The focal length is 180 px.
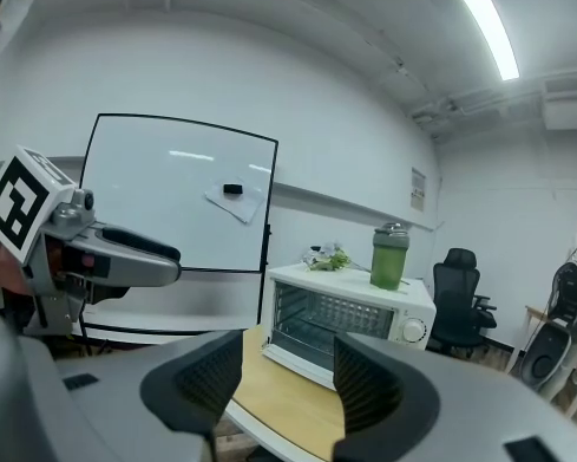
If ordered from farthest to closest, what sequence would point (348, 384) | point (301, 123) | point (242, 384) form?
point (301, 123) > point (242, 384) > point (348, 384)

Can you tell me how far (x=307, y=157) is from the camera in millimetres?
1432

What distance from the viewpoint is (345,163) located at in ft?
5.237

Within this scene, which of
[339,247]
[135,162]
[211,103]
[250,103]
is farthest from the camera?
[250,103]

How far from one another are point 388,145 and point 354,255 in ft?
4.520

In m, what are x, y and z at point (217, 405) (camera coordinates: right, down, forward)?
(-0.035, 0.083, 0.059)

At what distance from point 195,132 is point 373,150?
1.709 meters

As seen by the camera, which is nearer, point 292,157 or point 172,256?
point 172,256

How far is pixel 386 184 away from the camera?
185.8cm

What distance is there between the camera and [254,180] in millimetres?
1102

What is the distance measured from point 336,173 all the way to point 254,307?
1.389 m

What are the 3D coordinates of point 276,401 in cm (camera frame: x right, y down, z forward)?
(-2.8, 38.3, 30.1)

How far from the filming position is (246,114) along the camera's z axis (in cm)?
121.4

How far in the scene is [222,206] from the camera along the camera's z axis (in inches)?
40.63

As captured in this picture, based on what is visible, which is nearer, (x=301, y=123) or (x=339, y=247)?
(x=339, y=247)

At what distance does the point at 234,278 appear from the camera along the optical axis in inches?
52.65

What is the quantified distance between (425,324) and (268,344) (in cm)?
43.1

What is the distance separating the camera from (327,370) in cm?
38.0

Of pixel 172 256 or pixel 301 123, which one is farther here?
pixel 301 123

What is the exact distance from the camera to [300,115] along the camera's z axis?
139.1cm

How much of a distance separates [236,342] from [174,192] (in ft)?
3.532

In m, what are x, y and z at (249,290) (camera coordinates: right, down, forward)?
(-0.320, 0.479, 1.384)

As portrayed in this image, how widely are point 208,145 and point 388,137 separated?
200.0 cm
